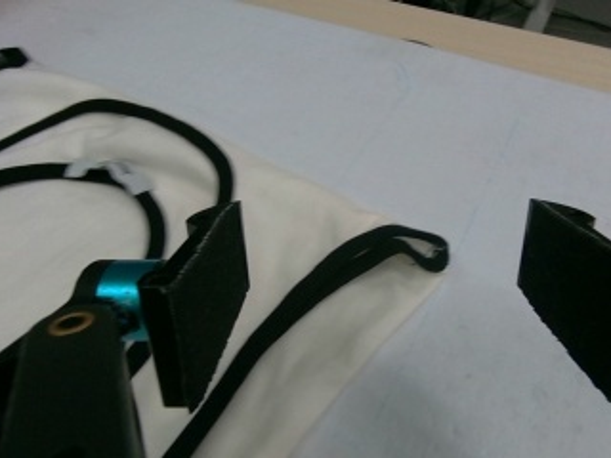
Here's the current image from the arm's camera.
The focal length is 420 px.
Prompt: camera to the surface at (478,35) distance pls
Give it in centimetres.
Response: Roughly 32.2 cm.

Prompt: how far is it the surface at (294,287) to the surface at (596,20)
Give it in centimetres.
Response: Roughly 180.8 cm.

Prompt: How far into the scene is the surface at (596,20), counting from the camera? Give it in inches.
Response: Roughly 55.7 in.

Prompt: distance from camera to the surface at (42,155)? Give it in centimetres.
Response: Roughly 27.0 cm.

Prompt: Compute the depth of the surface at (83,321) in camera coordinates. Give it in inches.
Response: Roughly 2.8 in.

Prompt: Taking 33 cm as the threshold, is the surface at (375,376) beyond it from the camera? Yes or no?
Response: No.

